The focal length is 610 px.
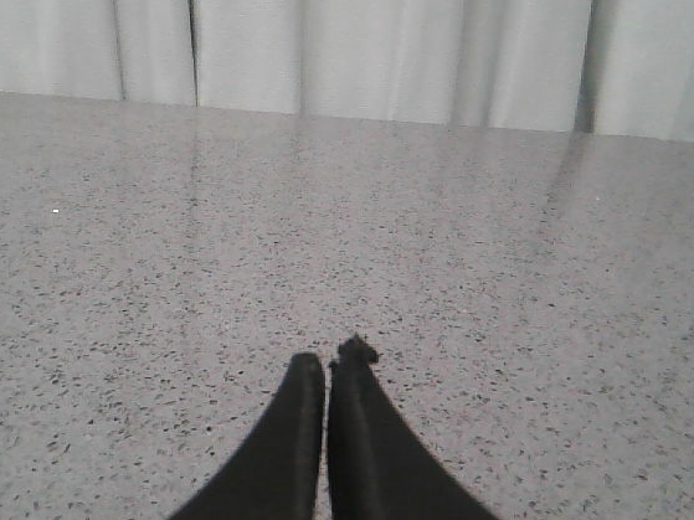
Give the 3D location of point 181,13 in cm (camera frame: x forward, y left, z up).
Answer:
(56.9, 15.7, 23.5)

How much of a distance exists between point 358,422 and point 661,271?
344 millimetres

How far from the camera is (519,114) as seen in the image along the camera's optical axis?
645 millimetres

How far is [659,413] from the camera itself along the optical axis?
0.258 metres

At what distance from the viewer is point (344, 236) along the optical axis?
378 millimetres

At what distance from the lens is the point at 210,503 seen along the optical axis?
0.070 meters

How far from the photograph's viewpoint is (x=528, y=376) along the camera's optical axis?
27.1 centimetres

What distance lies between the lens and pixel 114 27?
0.575 m

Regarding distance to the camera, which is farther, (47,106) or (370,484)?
(47,106)

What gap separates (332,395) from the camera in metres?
0.101

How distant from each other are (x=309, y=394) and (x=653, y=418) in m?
0.209

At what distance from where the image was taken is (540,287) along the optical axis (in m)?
0.344

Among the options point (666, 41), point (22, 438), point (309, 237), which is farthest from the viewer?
point (666, 41)

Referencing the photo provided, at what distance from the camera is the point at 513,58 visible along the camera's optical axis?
617 millimetres

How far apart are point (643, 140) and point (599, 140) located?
5.5 cm

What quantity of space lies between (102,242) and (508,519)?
0.251 metres

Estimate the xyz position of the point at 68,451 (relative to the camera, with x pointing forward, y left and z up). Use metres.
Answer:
(0.209, 0.094, -0.064)

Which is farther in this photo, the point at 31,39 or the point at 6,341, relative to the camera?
the point at 31,39

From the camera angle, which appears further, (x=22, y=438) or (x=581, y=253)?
(x=581, y=253)

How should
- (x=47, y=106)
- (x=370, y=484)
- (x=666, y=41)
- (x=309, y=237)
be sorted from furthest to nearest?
(x=666, y=41) → (x=47, y=106) → (x=309, y=237) → (x=370, y=484)

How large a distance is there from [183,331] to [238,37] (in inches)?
15.62

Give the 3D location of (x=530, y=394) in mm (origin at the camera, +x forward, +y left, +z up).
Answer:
(261, -76, -55)

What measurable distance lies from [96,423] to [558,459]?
166mm
